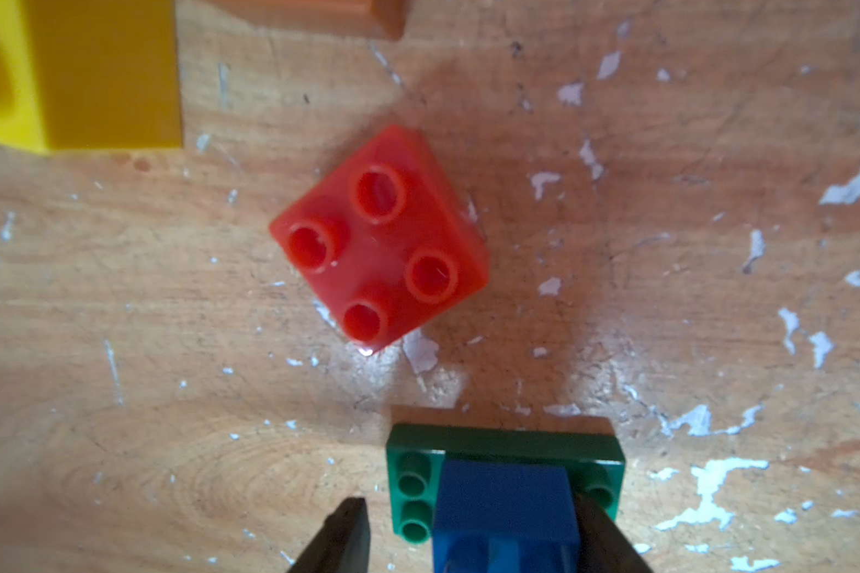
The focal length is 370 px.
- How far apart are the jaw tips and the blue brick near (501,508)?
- 0.016 m
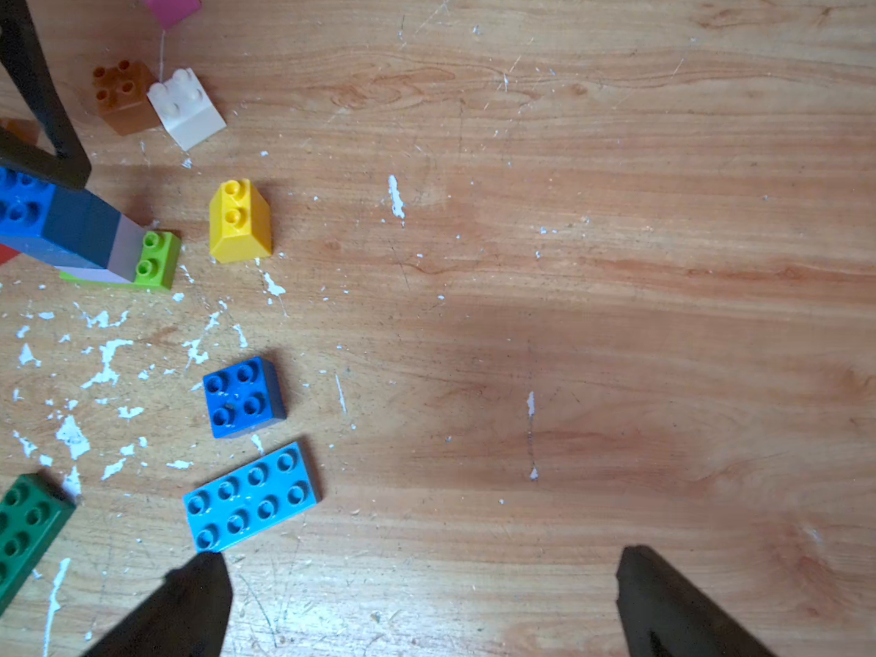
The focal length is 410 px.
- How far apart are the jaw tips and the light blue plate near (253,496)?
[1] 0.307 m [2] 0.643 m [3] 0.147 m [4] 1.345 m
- 3
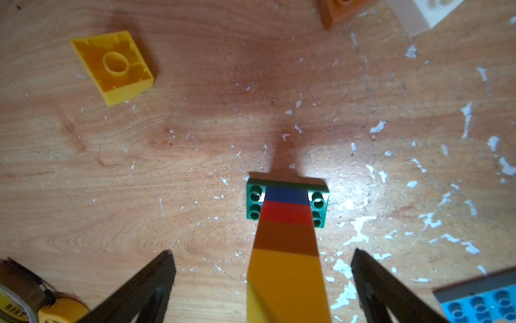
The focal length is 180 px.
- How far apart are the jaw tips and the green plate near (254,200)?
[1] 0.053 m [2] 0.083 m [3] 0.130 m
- 1
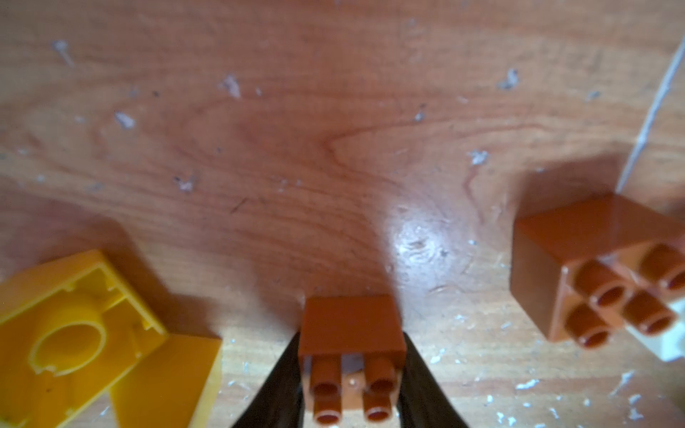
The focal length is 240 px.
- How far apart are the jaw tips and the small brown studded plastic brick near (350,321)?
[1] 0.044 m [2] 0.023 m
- 2
